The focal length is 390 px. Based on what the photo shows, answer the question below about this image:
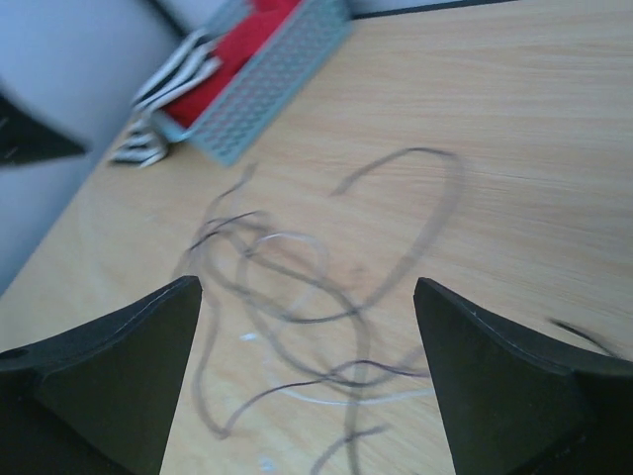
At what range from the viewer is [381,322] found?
0.330 meters

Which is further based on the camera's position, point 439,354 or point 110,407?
point 439,354

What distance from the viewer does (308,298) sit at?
14.91 inches

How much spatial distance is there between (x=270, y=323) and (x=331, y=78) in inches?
13.36

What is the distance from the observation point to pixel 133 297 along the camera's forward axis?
51.6 cm

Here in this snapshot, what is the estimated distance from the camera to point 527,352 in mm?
79

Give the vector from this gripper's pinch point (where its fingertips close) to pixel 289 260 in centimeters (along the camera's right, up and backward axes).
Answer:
(-2.6, -0.4, -26.4)

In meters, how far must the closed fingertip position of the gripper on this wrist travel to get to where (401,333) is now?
0.192

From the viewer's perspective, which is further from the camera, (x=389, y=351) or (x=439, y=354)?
(x=389, y=351)

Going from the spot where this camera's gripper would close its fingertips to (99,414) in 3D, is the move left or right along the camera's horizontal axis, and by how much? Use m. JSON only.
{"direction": "left", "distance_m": 0.040}

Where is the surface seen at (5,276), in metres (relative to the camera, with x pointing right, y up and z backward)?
(-0.621, -0.072, -0.760)

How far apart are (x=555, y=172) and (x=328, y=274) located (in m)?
0.214

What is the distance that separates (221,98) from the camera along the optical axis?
1.568 ft

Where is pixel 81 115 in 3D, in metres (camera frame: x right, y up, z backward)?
(-0.482, 0.253, -0.781)

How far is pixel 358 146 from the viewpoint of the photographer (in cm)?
44.1

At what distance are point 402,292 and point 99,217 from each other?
0.568 m

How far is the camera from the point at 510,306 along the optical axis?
0.286 m

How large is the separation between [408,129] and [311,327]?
232 mm

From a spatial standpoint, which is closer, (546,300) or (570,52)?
(546,300)

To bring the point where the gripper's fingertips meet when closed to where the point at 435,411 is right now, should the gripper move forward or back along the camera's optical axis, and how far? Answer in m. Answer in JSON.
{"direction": "forward", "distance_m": 0.129}

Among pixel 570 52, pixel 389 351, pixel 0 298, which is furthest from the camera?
pixel 0 298

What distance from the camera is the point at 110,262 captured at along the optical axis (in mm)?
585

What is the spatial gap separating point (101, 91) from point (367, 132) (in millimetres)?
643

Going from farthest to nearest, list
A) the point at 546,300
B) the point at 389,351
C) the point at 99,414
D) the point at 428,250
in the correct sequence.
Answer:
1. the point at 428,250
2. the point at 389,351
3. the point at 546,300
4. the point at 99,414

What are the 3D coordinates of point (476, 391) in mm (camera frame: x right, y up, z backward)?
(39, -38, -97)

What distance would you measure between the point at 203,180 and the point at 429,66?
1.110ft

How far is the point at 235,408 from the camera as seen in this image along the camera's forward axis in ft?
1.180
